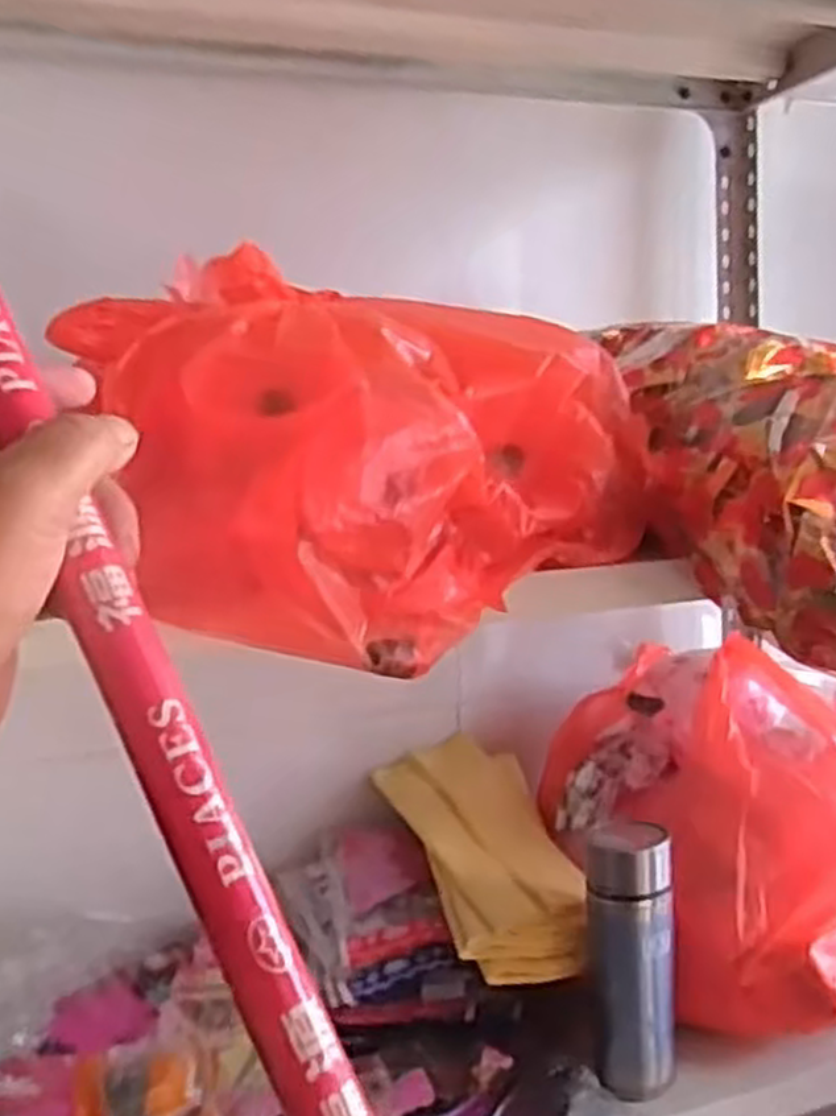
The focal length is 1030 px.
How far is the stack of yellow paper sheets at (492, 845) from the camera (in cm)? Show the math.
Endpoints: (435, 745), (554, 981)
Actual span ≈ 23.4 cm
Span in the image = √((554 − 435)² + (981 − 745)²) = 264 px
Depth = focal length × actual span / span in the image = 1030 × 23.4 / 264 = 91.3 cm
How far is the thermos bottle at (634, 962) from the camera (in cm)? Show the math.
Endpoints: (629, 822), (636, 1102)
Actual span ≈ 21.6 cm
Span in the image = √((636 − 629)² + (1102 − 822)²) = 280 px
Depth = focal length × actual span / span in the image = 1030 × 21.6 / 280 = 79.5 cm
